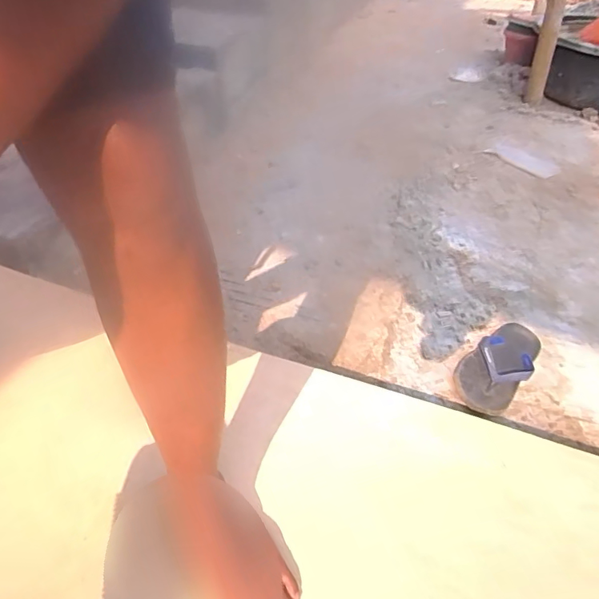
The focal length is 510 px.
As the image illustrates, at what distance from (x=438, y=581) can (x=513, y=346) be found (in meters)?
0.547

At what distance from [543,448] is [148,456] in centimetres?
58.8

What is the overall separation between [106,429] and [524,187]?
4.919 feet

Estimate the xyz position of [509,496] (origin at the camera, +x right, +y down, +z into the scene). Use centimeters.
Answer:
(29.9, 27.9, 72.0)

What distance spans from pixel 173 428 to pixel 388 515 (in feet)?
1.158

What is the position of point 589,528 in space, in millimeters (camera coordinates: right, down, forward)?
(388, 306, 677)

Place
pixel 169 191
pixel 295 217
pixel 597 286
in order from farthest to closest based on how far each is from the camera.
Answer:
pixel 295 217 → pixel 597 286 → pixel 169 191

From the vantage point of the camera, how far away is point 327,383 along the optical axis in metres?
0.858

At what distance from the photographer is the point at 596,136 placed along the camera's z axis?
6.771ft

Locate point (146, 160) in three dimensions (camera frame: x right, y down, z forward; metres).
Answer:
(-0.105, -0.096, 0.348)

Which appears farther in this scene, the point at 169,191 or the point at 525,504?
the point at 525,504

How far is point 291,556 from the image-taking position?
62.7 cm

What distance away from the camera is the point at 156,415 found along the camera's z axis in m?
0.513

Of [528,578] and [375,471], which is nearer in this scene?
[528,578]

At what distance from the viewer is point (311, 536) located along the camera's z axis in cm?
66.8

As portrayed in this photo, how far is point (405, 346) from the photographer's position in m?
1.030

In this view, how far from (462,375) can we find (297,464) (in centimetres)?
39.4

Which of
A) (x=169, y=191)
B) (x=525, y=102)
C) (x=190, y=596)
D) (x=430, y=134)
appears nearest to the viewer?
(x=169, y=191)

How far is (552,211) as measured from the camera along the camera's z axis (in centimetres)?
154.2

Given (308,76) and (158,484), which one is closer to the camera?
(158,484)

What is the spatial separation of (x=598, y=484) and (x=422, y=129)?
1675 mm

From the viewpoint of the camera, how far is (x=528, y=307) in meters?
1.167

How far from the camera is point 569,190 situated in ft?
5.546
